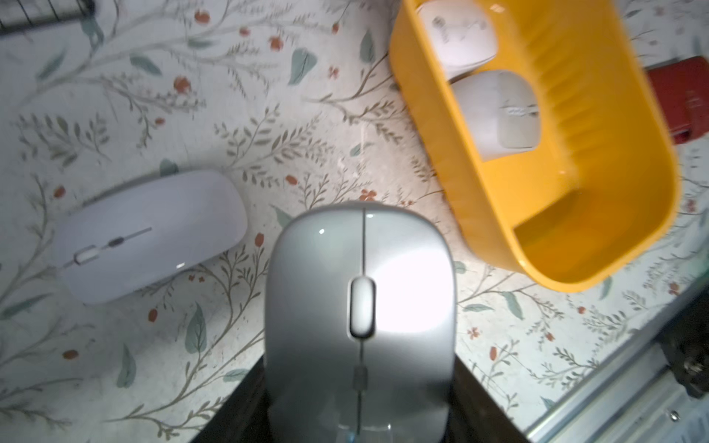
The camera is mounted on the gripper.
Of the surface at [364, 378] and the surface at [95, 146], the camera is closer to the surface at [364, 378].
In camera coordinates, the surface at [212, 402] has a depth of 172 mm.
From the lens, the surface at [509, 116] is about 188 mm away.
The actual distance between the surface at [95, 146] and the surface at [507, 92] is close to 298 mm.
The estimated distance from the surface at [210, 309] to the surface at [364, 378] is 154 mm.
